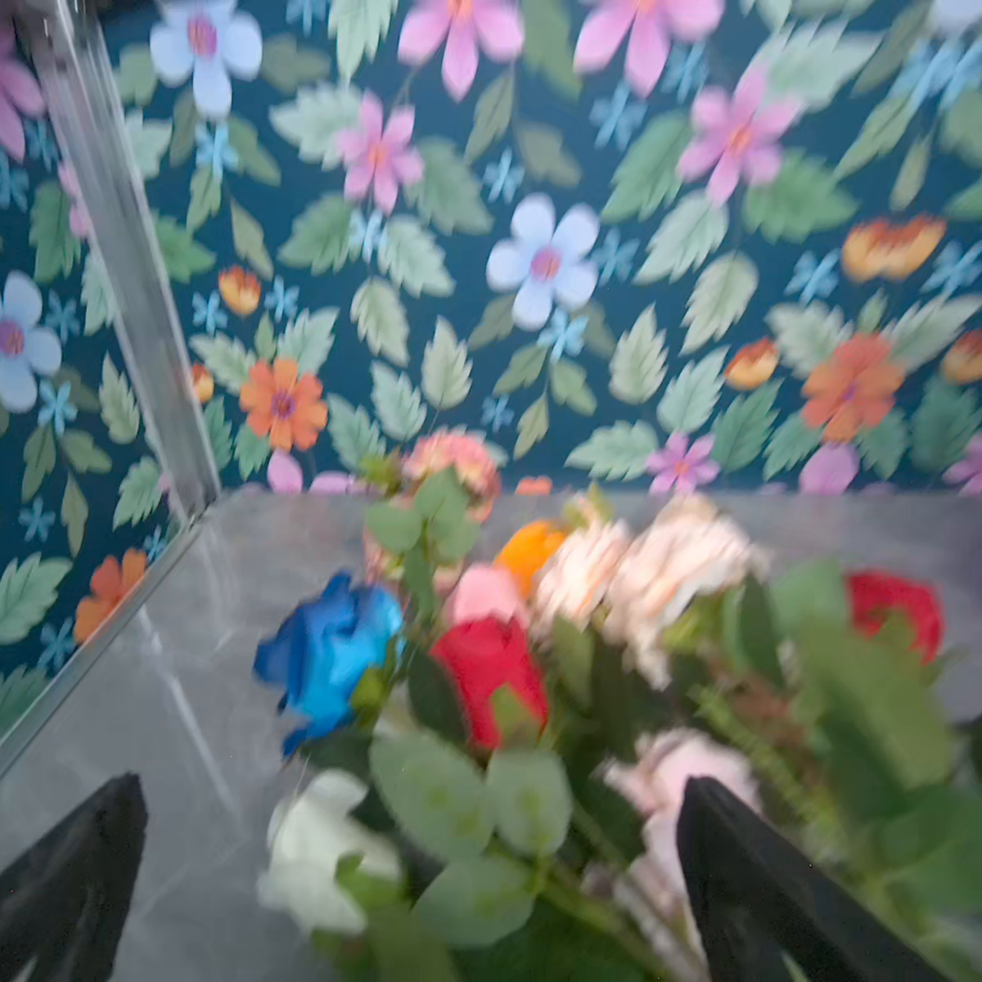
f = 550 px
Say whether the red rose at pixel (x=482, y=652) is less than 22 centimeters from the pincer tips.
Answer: yes
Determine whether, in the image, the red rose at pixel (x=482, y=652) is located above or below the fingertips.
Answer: above
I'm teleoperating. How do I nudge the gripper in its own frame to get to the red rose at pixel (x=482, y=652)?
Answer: right by 3.2 centimeters, down by 8.1 centimeters and forward by 12.8 centimeters
